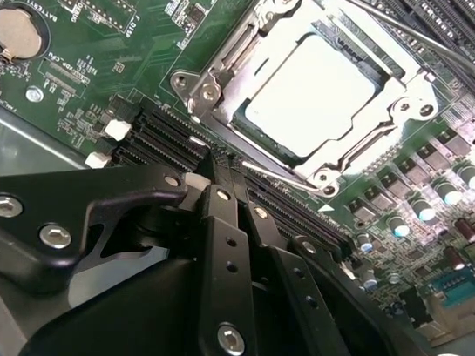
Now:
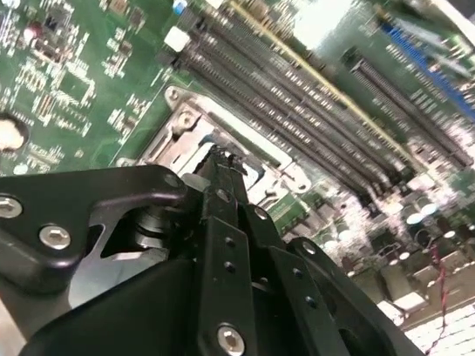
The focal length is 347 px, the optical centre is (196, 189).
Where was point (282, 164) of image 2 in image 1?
[407, 74]
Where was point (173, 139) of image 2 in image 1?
[261, 34]
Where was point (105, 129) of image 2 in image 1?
[160, 24]
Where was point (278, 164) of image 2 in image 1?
[402, 73]
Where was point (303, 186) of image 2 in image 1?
[428, 111]
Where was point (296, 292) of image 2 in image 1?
on the gripper
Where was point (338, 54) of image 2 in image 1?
out of view
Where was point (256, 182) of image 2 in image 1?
[369, 101]
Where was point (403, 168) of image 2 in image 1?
out of view
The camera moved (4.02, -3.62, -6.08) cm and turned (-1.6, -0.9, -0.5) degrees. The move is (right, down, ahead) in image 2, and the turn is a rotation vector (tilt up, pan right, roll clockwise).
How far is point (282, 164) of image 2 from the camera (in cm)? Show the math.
In image 1: (407, 74)
Lens distortion: small
With the camera's turn undone = (407, 74) rotated by (1.6, 0.9, 0.5) degrees = (418, 64)
Parallax in x = 418 - 282 = 136 px
Pixels from centre = 418 - 196 = 222 px
Depth = (focal length · move right - pixels from centre · move ahead) / parallax = (347 · 4.02 - 222 · (-6.08)) / 136 = (1394.94 - (-1349.76)) / 136 = 2744.7 / 136 = 20.2 cm
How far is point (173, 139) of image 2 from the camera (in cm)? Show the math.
In image 1: (261, 34)
Lens distortion: small
With the camera's turn undone = (261, 34) rotated by (1.6, 0.9, 0.5) degrees = (269, 22)
Parallax in y = 22 - 139 = -117 px
Pixels from centre = 22 - 189 = -167 px
Depth = (focal length · move down - pixels from centre · move ahead) / parallax = (347 · (-3.62) - (-167) · (-6.08)) / (-117) = (-1256.14 - 1015.36) / (-117) = -2271.5 / (-117) = 19.4 cm
